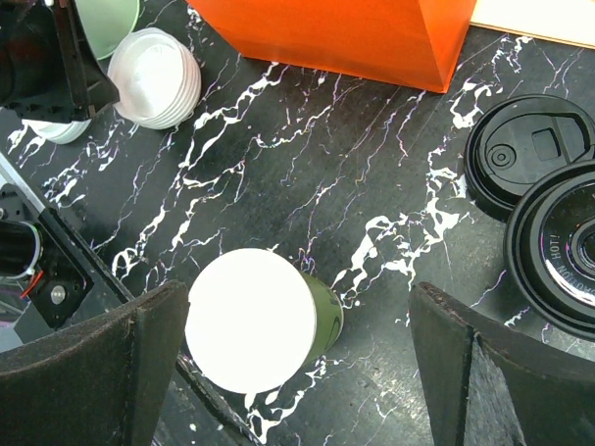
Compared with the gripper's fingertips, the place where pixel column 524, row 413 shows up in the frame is lower.
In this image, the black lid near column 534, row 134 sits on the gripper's right.
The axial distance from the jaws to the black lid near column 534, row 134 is 155 millimetres.
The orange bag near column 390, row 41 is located 216 millimetres from the end effector's fingertips.
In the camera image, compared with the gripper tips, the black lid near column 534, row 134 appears higher.
